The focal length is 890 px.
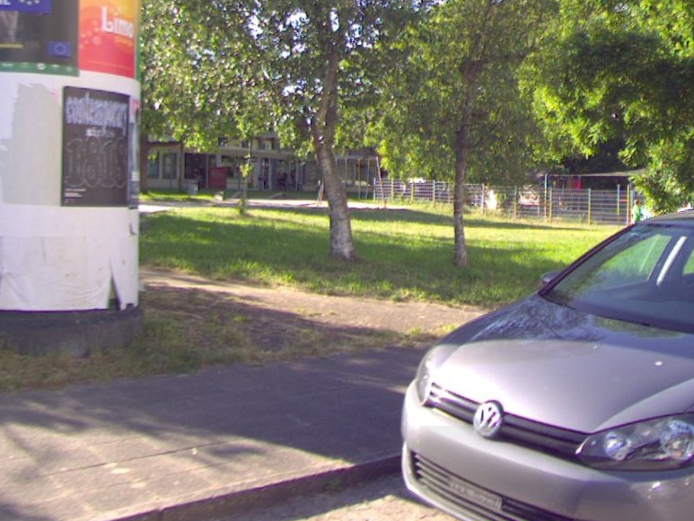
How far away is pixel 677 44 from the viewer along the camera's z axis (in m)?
15.1

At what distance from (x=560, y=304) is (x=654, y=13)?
1271 centimetres

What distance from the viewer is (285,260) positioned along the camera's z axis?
1306 centimetres

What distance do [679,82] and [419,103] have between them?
204 inches

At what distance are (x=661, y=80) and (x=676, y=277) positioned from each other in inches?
390

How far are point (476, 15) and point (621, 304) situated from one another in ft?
34.5

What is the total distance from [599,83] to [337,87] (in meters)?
4.95

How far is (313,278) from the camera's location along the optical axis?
1100cm

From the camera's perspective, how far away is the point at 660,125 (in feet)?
48.1

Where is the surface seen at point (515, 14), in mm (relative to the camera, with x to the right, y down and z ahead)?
(2632, -3649, 13466)

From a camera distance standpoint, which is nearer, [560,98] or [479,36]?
[479,36]

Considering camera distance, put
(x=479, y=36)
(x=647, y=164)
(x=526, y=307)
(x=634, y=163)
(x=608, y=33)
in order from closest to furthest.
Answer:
1. (x=526, y=307)
2. (x=479, y=36)
3. (x=608, y=33)
4. (x=647, y=164)
5. (x=634, y=163)

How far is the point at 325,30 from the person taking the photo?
462 inches

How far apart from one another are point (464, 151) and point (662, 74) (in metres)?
3.61

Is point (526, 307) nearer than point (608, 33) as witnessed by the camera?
Yes

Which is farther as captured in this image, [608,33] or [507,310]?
[608,33]

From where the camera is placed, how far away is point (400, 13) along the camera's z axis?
10673 mm

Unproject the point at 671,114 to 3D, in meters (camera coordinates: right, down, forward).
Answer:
(5.66, -2.44, 15.08)

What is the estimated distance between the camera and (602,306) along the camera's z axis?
436 cm

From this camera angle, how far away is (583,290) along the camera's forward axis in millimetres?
4785

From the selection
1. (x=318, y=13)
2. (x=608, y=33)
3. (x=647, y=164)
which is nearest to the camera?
(x=318, y=13)

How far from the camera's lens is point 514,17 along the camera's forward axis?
13.7 metres

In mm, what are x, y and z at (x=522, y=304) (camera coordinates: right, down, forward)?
(925, 216, 4604)
